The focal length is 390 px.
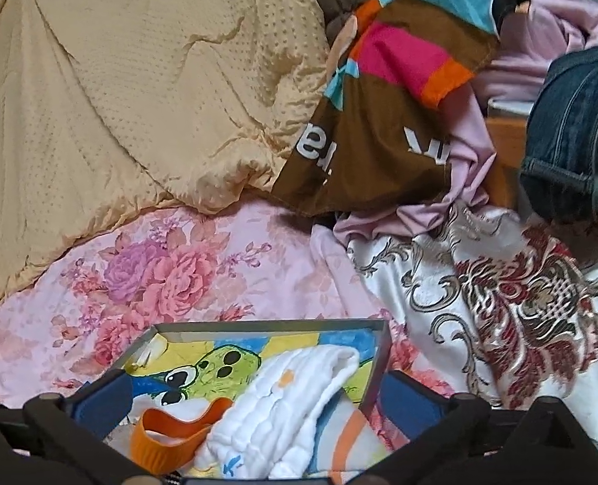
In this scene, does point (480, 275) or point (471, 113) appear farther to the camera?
point (471, 113)

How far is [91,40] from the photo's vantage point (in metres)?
0.861

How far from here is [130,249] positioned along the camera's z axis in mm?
692

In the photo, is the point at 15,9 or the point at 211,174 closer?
the point at 211,174

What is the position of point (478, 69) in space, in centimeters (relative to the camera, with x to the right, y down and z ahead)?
(22.1, -21.2, 40.4)

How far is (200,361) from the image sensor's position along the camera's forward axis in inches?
18.46

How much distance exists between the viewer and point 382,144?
0.454 m

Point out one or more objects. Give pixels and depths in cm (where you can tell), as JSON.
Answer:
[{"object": "white quilted cloth", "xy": [294, 408], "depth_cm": 22.3}, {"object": "grey box", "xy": [378, 361]}]

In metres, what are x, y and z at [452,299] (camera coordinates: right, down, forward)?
(0.141, 0.049, 0.334)

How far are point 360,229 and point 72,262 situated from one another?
561 mm

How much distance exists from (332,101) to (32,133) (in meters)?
0.754

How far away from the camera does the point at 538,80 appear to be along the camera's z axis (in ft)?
1.247

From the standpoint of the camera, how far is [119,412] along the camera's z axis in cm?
10.8

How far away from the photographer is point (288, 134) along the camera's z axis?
26.82 inches

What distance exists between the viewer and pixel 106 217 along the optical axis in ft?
2.381

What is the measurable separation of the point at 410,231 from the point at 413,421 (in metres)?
0.379

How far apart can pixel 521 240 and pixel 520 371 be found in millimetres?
131

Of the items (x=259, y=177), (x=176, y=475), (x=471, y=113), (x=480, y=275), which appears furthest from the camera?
(x=259, y=177)
